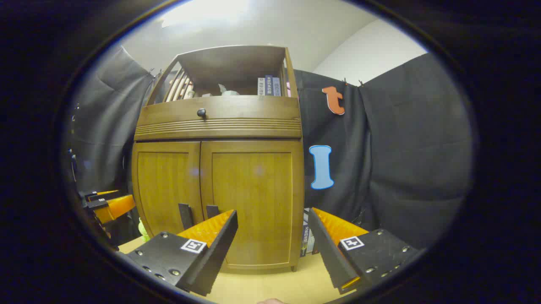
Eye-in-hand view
The point at <298, 174> lies at roughly 13.9 in from the camera.
In camera coordinates, the point at <323, 226> has a depth of 3.9 in.
Looking at the point at <336, 96> and the point at <154, 160>, what sits nearer the lens is the point at <154, 160>.
From the point at <162, 166> to the point at <211, 244> it is 13.8 in.
